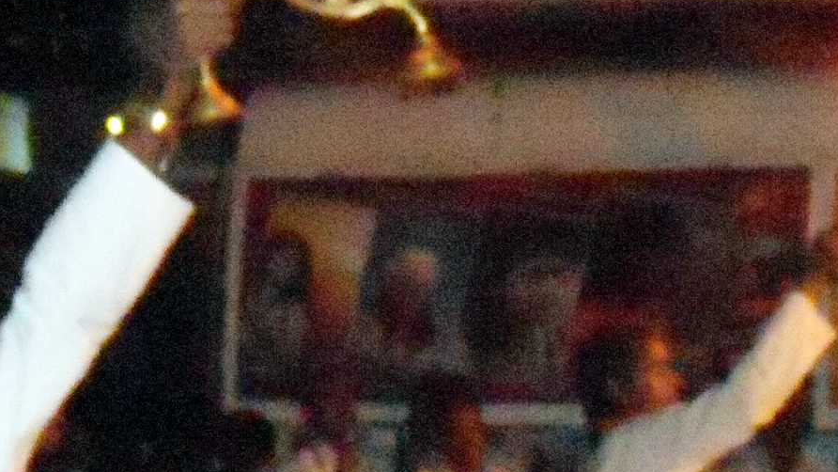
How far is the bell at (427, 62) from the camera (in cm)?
325.0
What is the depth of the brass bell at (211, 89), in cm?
325.0
